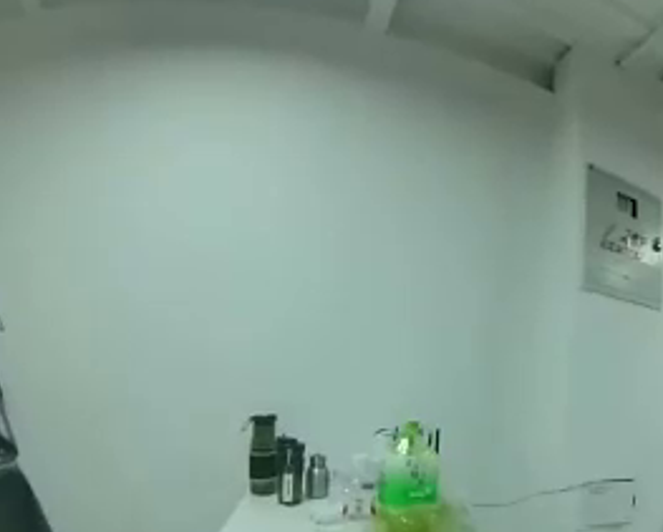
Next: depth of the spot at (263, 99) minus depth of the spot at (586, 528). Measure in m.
0.68 metres

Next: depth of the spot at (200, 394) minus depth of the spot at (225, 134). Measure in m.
-0.27 metres

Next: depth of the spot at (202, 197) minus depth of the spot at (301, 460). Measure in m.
0.47 metres

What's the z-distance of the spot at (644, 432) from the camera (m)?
1.12 metres

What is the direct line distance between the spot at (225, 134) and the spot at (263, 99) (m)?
0.21 metres

